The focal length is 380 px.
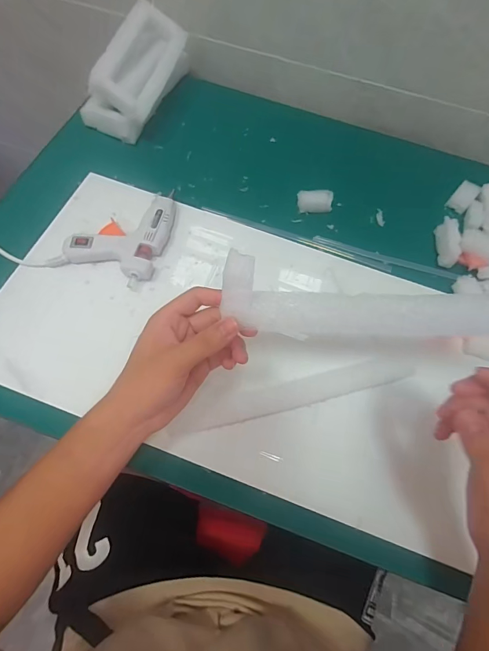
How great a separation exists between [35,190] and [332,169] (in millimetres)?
423

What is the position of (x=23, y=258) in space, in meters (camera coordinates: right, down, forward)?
(-0.273, -0.083, 0.462)

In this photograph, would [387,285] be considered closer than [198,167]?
Yes

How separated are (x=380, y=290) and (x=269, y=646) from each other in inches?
15.64

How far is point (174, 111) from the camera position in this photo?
59.4cm

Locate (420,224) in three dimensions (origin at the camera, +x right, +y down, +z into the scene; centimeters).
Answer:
(25.3, -14.6, 53.6)

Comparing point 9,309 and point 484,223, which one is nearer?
point 9,309

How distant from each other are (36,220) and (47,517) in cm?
36.0

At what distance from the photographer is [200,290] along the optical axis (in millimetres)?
323

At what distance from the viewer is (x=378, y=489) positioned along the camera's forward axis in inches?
15.38

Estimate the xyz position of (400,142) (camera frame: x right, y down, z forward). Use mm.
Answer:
(245, -287, 581)

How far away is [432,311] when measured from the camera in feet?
1.509

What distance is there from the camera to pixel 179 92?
617mm

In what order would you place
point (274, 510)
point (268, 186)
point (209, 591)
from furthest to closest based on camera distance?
point (268, 186)
point (209, 591)
point (274, 510)

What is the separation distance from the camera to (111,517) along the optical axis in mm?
507

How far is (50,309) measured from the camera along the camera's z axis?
43.1cm

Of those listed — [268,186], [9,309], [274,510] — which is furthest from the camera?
[268,186]

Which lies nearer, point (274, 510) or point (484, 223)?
point (274, 510)

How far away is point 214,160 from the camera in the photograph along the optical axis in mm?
566

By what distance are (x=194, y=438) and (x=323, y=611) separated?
0.279 metres

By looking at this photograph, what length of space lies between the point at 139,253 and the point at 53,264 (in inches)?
4.20

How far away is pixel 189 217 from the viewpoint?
0.499m

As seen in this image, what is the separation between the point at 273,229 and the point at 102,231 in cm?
22.4
